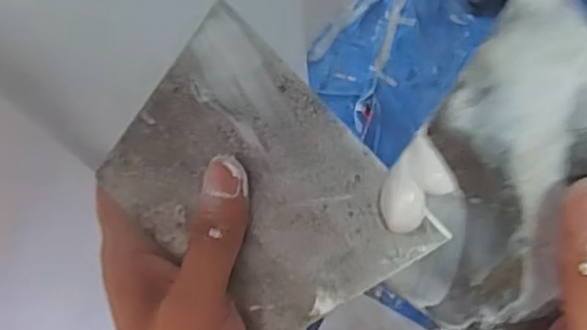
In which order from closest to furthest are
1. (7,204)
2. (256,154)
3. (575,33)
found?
1. (575,33)
2. (256,154)
3. (7,204)

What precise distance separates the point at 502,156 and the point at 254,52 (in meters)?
0.116

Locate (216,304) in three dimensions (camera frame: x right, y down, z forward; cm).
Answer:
(-3.1, 5.7, 26.1)

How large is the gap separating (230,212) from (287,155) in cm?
3.6

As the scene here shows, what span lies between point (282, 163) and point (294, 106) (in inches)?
1.01

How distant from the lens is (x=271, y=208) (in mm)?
286

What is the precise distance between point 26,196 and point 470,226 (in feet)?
1.185

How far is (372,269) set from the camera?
0.901 ft

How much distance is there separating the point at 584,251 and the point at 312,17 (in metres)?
2.481

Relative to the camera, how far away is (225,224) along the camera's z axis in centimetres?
27.2

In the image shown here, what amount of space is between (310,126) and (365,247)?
58mm

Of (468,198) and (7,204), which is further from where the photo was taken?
(7,204)

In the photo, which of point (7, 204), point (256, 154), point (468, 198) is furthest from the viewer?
point (7, 204)

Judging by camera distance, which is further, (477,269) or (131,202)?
(131,202)

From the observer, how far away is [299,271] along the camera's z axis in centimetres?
28.1

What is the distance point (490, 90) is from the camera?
0.782 feet

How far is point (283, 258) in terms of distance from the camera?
11.16 inches

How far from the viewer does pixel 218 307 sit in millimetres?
261

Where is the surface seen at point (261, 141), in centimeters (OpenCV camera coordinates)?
(-1.4, -1.1, 28.7)

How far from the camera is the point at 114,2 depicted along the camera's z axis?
0.534m

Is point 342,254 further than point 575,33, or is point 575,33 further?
point 342,254

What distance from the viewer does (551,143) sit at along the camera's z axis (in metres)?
0.232

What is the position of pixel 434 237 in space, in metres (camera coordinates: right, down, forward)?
(0.059, 0.031, 0.269)
